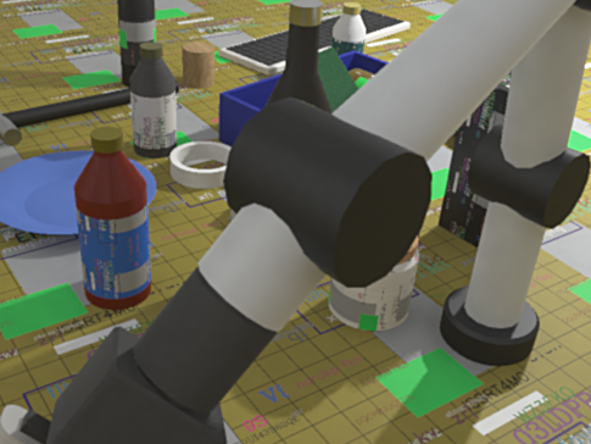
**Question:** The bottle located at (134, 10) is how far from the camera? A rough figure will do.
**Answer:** 1192mm.

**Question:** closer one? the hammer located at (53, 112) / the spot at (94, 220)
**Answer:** The spot at (94, 220).

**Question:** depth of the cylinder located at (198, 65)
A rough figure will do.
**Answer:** 1256mm.

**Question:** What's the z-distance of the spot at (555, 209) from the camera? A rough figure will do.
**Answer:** 649mm.

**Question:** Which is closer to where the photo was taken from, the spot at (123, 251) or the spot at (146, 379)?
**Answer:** The spot at (146, 379).

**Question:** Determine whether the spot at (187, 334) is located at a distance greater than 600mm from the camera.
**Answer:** No.

